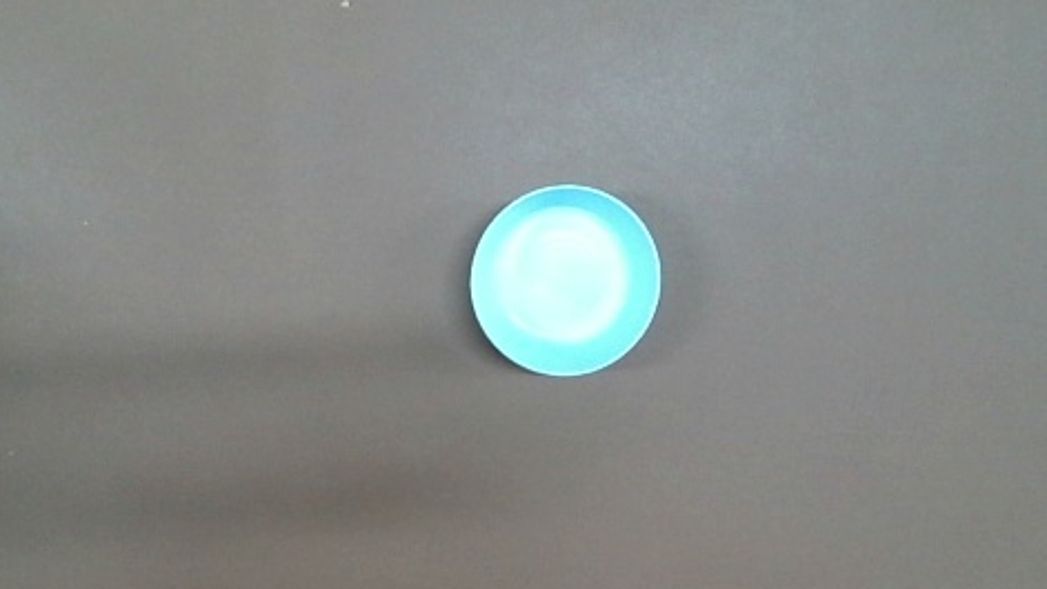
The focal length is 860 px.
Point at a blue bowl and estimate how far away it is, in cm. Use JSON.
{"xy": [567, 258], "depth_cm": 57.9}
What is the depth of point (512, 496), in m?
0.627
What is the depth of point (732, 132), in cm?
56.2
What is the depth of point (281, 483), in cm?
63.4
